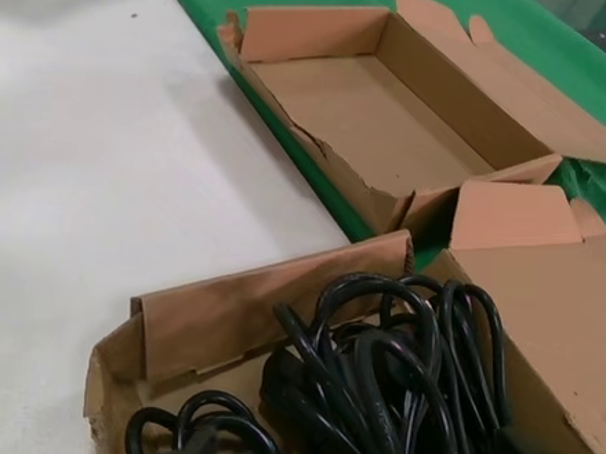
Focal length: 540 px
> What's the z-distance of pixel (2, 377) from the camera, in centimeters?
27.6
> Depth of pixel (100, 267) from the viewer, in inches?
13.2
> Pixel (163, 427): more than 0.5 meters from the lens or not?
no
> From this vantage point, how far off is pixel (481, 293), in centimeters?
31.5
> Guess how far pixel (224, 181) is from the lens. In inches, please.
16.1
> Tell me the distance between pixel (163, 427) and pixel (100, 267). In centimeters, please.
11.7
